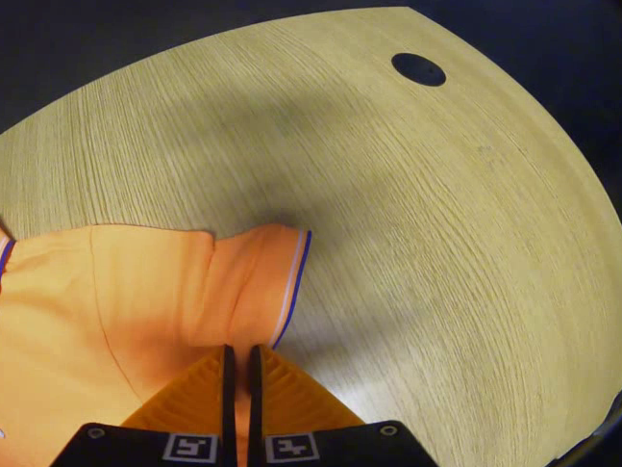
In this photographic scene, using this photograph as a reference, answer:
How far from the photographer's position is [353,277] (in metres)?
0.175

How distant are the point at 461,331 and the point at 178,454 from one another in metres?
0.169

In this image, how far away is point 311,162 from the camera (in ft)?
0.654

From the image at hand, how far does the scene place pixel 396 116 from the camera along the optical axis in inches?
8.66

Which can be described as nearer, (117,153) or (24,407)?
(24,407)

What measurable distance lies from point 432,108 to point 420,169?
0.075 meters

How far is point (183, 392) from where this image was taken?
0.095 m

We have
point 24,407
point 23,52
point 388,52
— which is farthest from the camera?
point 388,52

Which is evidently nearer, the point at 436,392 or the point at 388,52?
the point at 436,392

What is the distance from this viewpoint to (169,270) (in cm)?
15.7

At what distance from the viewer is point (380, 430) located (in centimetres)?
7.3

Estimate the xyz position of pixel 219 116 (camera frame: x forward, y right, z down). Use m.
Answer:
(0.209, -0.065, -0.100)

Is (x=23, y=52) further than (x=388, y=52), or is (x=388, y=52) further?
(x=388, y=52)

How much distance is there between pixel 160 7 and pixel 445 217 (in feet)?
0.976

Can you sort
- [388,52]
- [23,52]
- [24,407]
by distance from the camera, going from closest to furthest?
[24,407], [23,52], [388,52]

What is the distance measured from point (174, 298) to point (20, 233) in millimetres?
154

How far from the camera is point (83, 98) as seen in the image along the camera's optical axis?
0.684 ft

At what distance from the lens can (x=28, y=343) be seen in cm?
12.3

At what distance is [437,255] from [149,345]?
17.8 centimetres

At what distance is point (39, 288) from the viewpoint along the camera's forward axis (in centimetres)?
13.9

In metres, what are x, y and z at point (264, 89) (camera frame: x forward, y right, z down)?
(0.221, -0.031, -0.131)

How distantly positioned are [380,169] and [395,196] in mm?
23

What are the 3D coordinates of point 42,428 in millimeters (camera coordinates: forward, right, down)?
(102, -159, 151)
